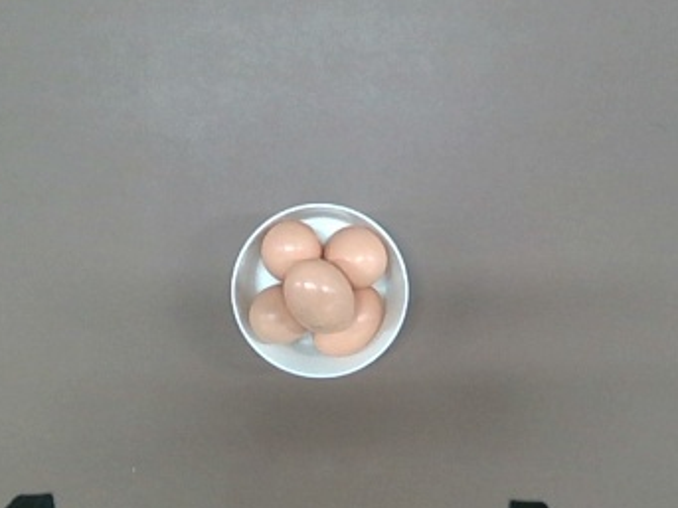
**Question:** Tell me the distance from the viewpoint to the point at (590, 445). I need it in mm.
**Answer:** 584 millimeters.

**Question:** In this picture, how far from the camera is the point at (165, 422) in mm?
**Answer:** 579 millimeters.

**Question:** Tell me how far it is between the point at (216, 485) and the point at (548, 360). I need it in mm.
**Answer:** 269 millimeters.

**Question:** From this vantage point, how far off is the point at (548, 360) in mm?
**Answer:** 576 millimeters.

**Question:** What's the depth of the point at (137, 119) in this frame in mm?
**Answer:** 549 millimeters.

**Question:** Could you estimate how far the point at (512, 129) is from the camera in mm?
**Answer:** 553 millimeters.

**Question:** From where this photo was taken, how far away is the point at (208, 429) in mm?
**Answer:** 580 millimeters.

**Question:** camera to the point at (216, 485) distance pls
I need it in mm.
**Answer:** 586 millimeters.

